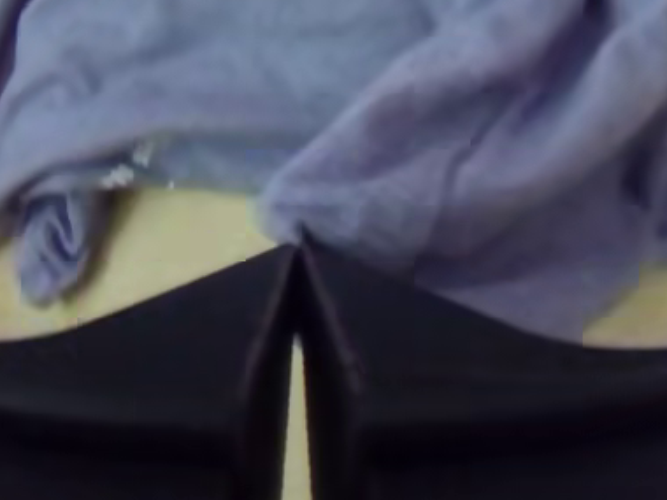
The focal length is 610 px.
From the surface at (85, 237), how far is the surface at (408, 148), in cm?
about 19.3 centimeters

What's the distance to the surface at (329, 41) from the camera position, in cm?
about 21.8 centimeters

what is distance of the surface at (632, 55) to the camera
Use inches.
about 6.2 inches

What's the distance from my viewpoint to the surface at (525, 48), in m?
about 0.166 meters

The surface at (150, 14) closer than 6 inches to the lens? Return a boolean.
false

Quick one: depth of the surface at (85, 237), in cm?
about 28.8 centimeters

